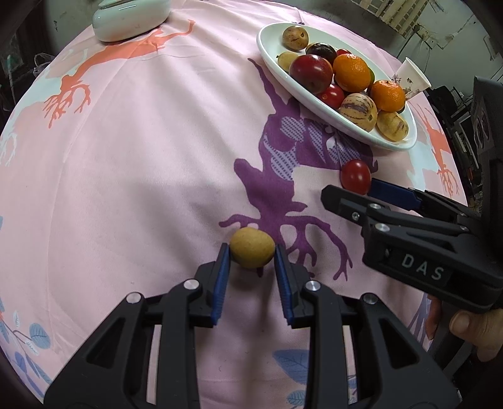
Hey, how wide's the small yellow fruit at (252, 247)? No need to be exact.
About 3 cm, judging by the image.
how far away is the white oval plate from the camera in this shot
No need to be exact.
Close to 19 cm.
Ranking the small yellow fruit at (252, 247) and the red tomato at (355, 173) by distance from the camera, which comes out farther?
Looks like the red tomato.
